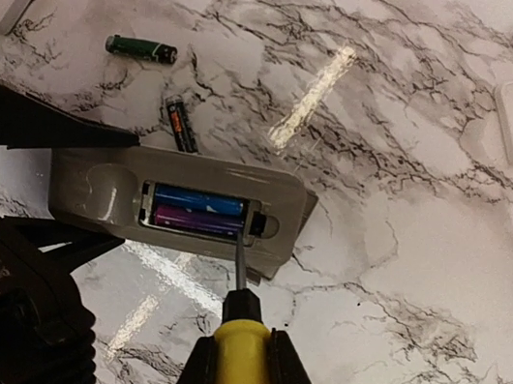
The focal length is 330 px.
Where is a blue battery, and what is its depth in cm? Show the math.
Location: (166, 195)
Opposite edges: (155, 193), (243, 208)
Size in the image = √((243 - 155)² + (208 - 193)²) = 89 px
Physical size ≈ 4.2 cm
Distance from the camera = focal length · physical size / size in the image = 330 · 4.2 / 89 = 15.6 cm
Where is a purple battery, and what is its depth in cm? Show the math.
Location: (168, 216)
Opposite edges: (154, 214), (242, 227)
Size in the image = √((242 - 154)² + (227 - 214)²) = 89 px
Physical size ≈ 4.2 cm
Distance from the camera = focal length · physical size / size in the image = 330 · 4.2 / 89 = 15.6 cm
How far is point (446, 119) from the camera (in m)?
0.169
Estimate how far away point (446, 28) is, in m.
0.164
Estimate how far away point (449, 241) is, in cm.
17.3
